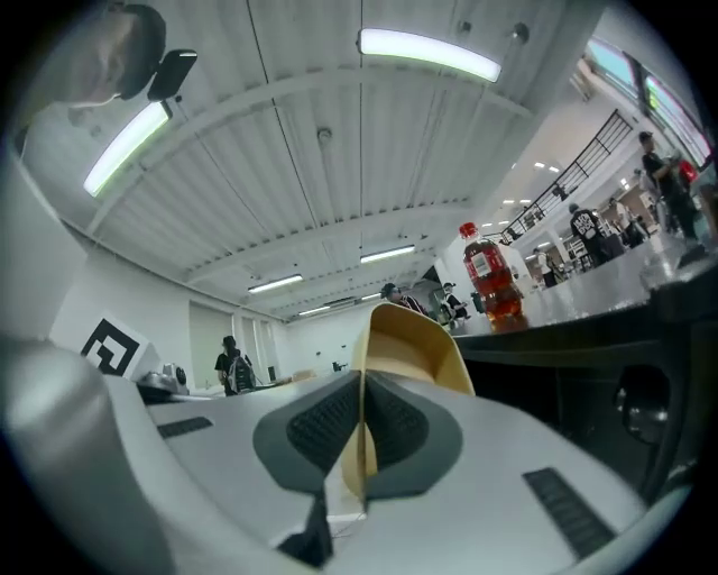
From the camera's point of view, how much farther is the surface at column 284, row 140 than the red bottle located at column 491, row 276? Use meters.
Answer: 0.98 m behind.
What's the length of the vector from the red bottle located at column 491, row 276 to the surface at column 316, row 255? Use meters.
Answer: Around 3.25 m, point to point.
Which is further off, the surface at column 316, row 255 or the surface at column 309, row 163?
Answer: The surface at column 316, row 255, it's more distant.
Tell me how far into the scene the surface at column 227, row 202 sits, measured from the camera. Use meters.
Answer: Estimated at 1.54 m.
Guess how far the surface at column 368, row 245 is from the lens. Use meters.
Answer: I'd estimate 3.42 m.
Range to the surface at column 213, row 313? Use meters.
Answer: Roughly 3.36 m from the viewpoint.
